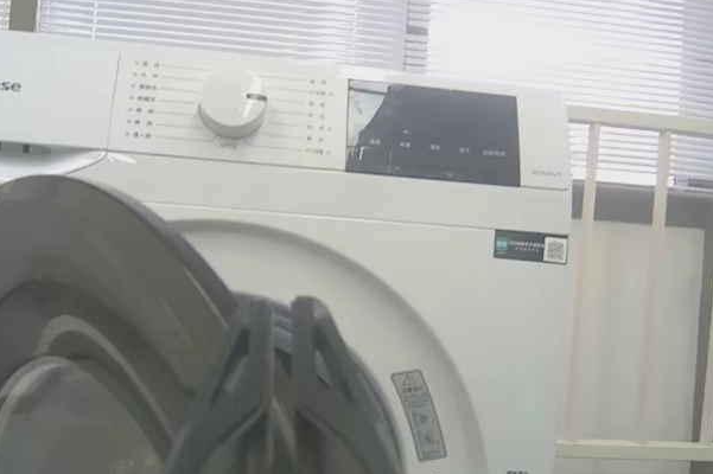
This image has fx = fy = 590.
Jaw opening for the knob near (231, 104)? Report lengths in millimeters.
53mm
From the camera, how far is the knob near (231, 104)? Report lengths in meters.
0.468m
